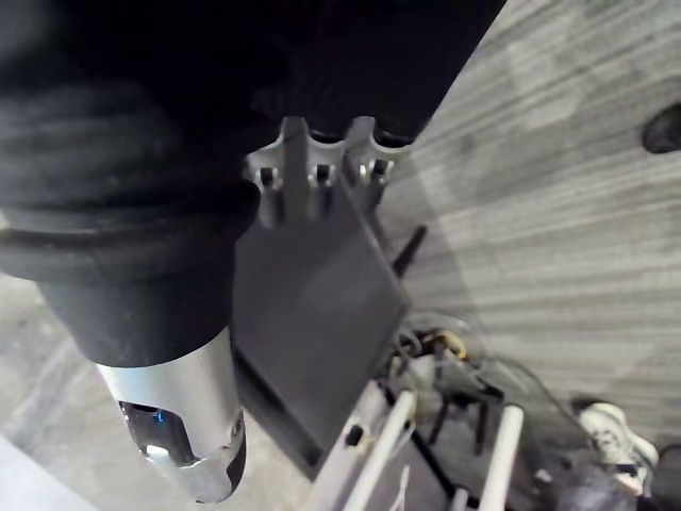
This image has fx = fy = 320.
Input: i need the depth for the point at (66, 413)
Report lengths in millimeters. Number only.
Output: 275
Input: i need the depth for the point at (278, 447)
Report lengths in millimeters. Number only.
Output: 408
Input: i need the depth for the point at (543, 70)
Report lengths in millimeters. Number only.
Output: 498
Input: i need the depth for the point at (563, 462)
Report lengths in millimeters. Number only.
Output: 1005
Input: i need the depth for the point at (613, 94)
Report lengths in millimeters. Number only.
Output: 471
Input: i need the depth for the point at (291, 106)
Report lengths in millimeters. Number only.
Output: 75
